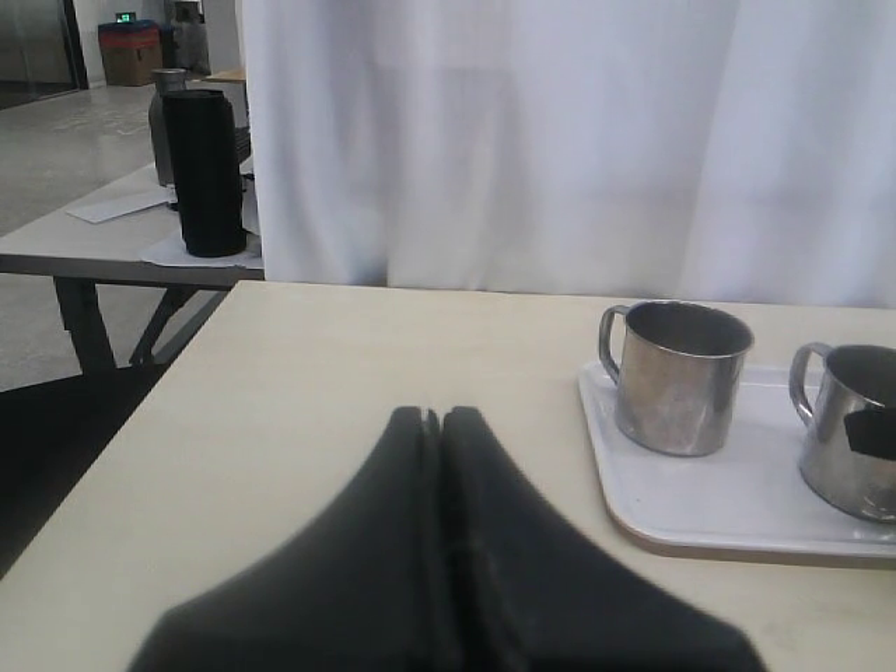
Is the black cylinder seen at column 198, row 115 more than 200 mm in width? No
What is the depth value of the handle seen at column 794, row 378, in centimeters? Approx. 51.6 cm
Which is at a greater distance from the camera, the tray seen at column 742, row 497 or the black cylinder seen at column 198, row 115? The black cylinder
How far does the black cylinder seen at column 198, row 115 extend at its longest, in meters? Approx. 0.200 m
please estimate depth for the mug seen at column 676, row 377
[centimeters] Approx. 47.6 cm
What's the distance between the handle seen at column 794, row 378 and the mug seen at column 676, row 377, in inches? Approx. 4.2 in
